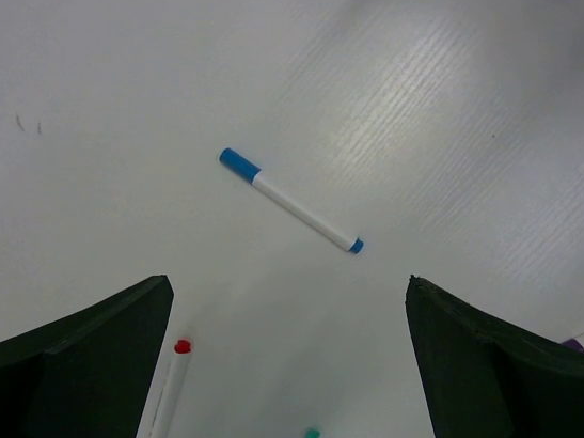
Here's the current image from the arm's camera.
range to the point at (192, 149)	31.6 cm
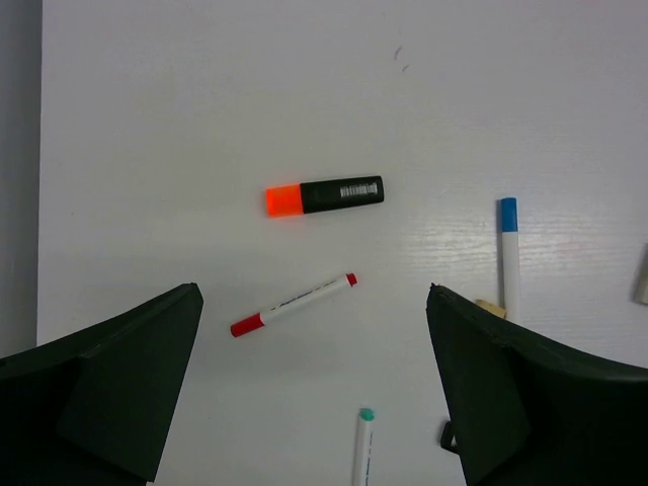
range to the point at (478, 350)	9.8 cm
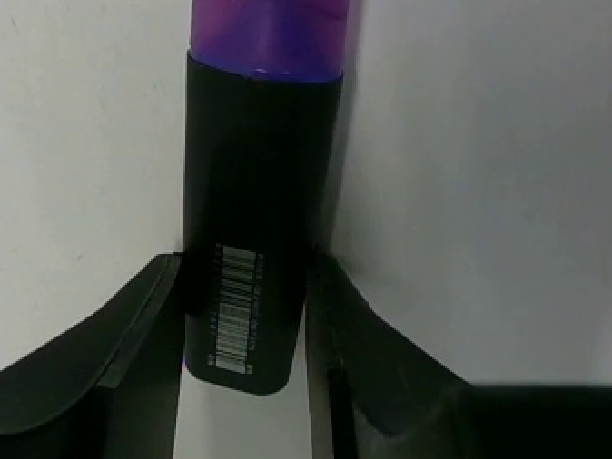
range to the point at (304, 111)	12.0 cm
